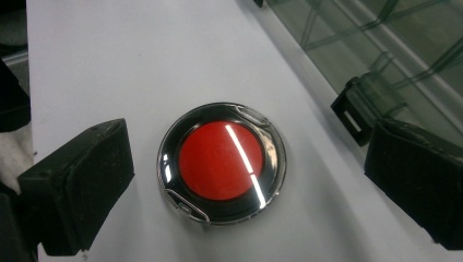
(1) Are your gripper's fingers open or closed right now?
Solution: My gripper's fingers are open, with a wide gap between them.
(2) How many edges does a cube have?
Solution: Twelve edges
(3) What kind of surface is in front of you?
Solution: A plain white tabletop
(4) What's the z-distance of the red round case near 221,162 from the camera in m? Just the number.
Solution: 0.116
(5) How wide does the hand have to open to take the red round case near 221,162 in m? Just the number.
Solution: 0.061
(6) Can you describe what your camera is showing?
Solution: A round, shiny object with a red center and a clear and dark rim lies on a white surface between two black gripper fingers, with a clear plastic container at the upper right.
